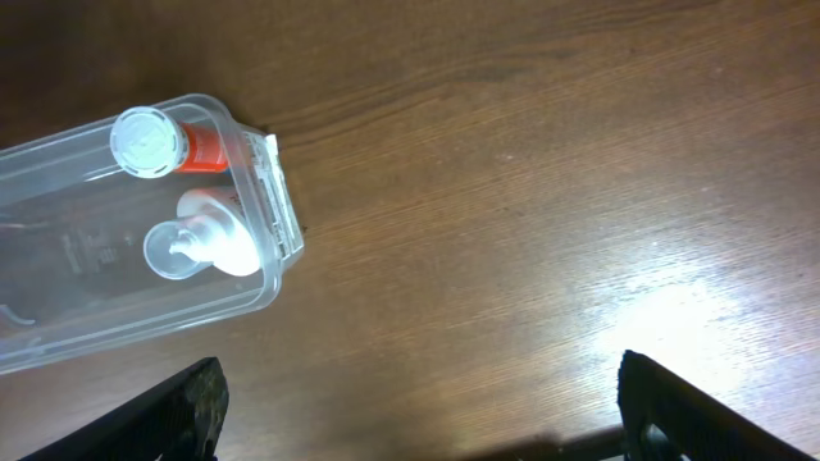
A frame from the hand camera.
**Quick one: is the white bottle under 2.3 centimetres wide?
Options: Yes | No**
No

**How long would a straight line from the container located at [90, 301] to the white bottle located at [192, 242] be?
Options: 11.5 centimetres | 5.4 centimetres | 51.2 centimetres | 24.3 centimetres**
24.3 centimetres

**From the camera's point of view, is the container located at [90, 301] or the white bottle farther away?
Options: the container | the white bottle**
the container

